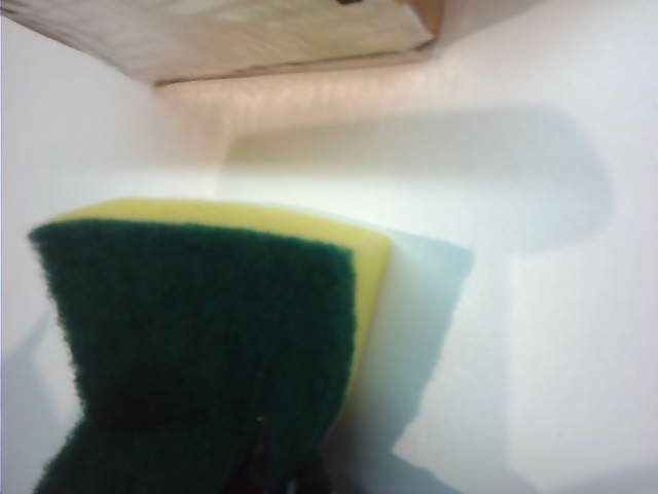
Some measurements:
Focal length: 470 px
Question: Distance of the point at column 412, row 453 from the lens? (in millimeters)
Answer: 91 millimeters.

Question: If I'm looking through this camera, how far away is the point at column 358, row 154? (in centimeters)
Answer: 10.1 centimeters.

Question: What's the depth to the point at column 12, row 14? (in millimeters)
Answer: 107 millimeters.

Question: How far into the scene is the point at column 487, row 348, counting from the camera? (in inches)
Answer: 3.3 inches.

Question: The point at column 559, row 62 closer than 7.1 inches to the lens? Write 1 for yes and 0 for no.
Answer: 1

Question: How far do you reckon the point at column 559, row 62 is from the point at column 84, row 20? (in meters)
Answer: 0.098 meters.

